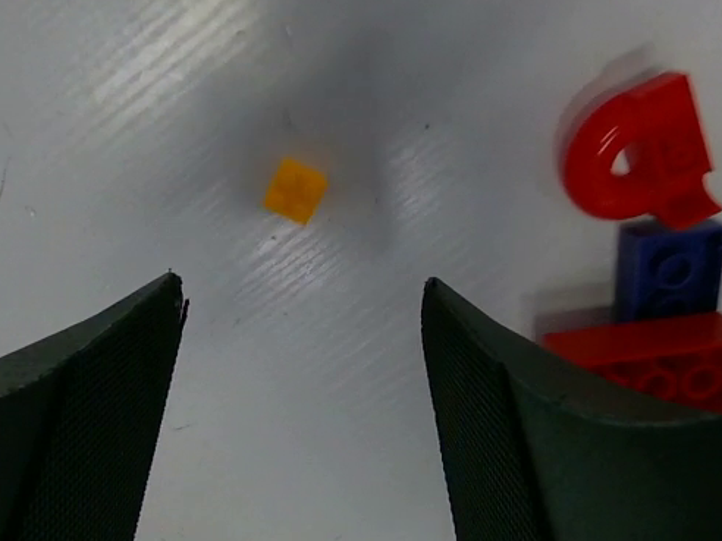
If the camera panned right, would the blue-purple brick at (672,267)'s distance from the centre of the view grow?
No.

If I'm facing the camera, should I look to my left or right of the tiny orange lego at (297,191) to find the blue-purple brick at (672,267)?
Left.

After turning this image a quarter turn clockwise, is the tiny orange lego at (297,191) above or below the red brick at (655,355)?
Above.

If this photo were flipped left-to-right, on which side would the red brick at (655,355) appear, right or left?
Left.

